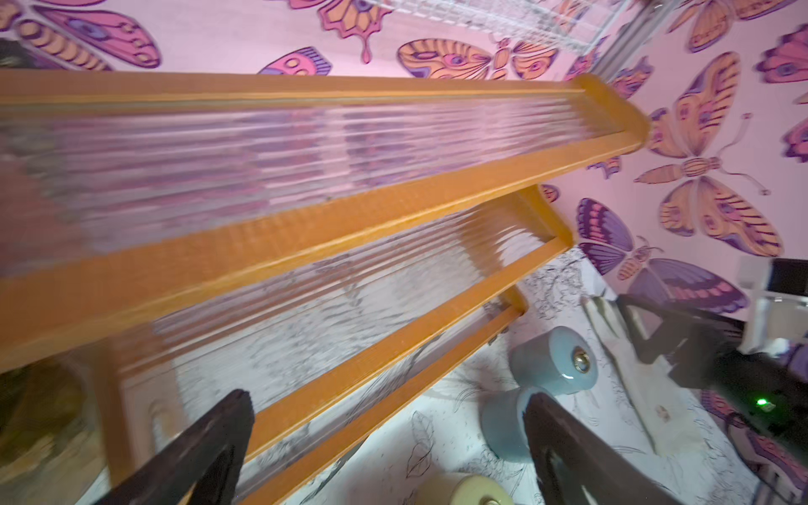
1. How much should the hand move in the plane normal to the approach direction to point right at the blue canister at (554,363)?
To center the blue canister at (554,363) on the tool axis, the gripper moves 8.6 in to the right and 8.3 in down.
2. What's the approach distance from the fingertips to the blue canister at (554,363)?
Ignoring sideways offset, the blue canister at (554,363) is ahead of the fingertips along the gripper's pointing direction by 8.1 in.
